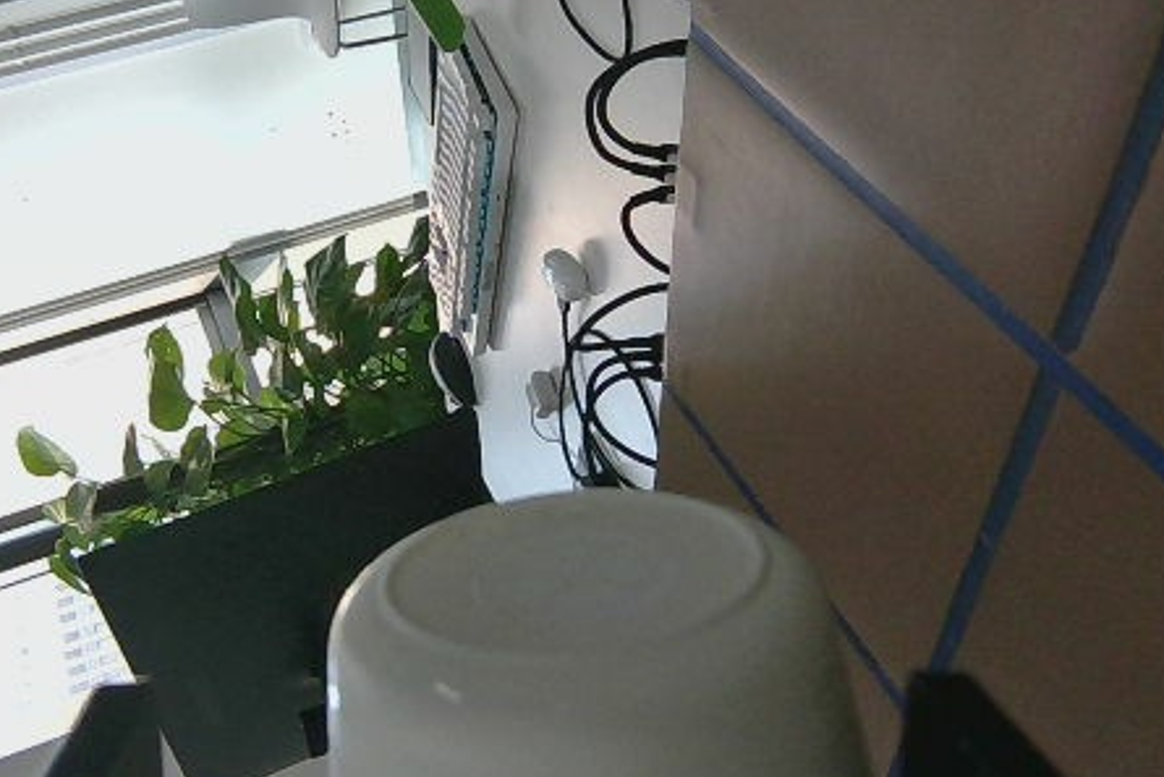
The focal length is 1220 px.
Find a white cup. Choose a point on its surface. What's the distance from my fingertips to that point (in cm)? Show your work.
Where the fingertips would meet: pixel (523, 702), depth: about 16.0 cm
White cup: pixel (589, 689), depth: about 11.6 cm
Forward = object depth - fingertip depth = 11.6 - 16.0 = -4.4 cm
Right of the fingertips: about 0.3 cm
Down from the fingertips: about -1.7 cm
Straight-line distance = sqrt(forward^2 + right^2 + down^2) = sqrt((-4.4)^2 + 0.3^2 + (-1.7)^2) = 4.7 cm
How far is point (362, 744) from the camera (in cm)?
12.5
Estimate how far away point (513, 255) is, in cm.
120.0
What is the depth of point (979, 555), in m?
0.473
